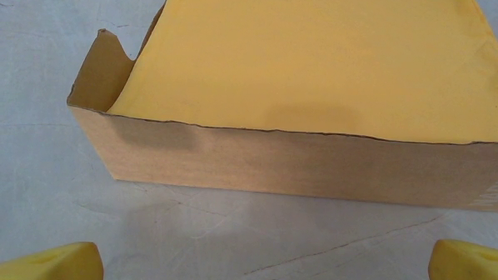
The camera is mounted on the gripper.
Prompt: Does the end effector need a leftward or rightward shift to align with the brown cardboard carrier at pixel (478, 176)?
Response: That's right.

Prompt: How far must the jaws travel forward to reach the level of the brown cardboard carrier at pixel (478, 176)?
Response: 1.9 inches or so.

